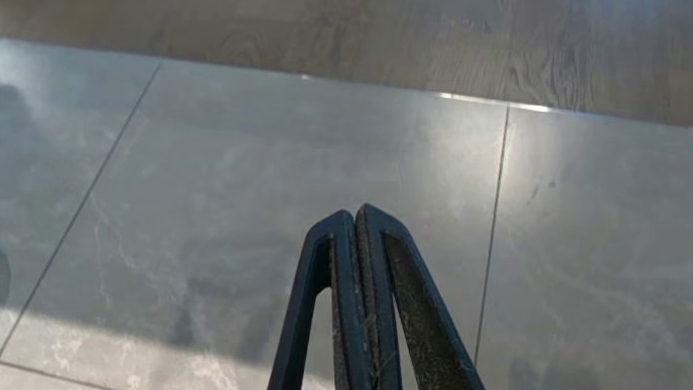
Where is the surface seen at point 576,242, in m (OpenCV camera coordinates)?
(0.308, 0.067, 0.883)

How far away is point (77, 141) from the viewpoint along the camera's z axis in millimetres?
1003

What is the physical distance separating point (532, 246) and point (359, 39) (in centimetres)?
49.0

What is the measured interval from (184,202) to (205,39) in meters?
0.362

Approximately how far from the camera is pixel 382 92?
1.071m

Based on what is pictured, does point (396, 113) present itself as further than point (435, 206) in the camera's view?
Yes

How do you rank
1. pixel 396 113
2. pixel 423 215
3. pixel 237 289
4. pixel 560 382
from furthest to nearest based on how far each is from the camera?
pixel 396 113
pixel 423 215
pixel 237 289
pixel 560 382

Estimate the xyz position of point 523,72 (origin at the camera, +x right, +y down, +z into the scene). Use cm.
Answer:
(28.7, -19.7, 110.0)

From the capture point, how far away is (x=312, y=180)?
956 millimetres

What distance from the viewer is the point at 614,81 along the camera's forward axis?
1084 millimetres

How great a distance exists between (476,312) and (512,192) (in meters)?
0.208

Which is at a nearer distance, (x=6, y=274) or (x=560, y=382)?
(x=560, y=382)

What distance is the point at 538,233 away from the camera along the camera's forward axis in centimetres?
89.4

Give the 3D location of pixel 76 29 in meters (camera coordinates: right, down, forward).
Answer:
(-0.496, -0.299, 1.177)

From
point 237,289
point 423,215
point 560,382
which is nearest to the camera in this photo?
point 560,382

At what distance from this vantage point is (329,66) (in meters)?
1.109

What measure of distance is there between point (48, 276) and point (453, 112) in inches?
25.64

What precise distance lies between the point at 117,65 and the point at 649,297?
902 millimetres

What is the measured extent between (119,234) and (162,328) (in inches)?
6.73

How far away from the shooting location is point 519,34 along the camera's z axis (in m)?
1.157

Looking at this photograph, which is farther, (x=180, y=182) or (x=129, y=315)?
(x=180, y=182)

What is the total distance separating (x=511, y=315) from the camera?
2.663 ft

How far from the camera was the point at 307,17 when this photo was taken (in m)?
1.192
